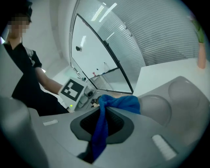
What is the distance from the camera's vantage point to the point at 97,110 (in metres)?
0.09

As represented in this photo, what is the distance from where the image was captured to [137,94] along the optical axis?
21.7 centimetres

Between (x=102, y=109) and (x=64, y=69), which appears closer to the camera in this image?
(x=102, y=109)

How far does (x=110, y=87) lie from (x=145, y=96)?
5.135 ft

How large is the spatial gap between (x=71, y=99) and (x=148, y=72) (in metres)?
0.43

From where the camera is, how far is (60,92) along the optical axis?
0.11 metres

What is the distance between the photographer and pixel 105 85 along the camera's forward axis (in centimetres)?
183.9

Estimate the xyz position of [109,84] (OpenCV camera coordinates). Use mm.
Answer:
(146, 56, 1605)

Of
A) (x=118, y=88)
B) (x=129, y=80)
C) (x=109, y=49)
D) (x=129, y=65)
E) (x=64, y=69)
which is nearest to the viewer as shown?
(x=109, y=49)

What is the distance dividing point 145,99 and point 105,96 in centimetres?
10.6

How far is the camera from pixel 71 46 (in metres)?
0.79

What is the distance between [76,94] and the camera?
0.12m

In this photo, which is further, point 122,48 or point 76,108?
point 122,48

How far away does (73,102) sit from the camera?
113 mm

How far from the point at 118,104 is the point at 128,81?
0.55m

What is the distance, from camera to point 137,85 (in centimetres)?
26.3

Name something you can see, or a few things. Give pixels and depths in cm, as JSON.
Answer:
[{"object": "blue cloth", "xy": [123, 102], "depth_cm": 10.3}]

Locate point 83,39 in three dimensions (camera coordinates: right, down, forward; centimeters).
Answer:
(-28.9, -58.0, 51.3)
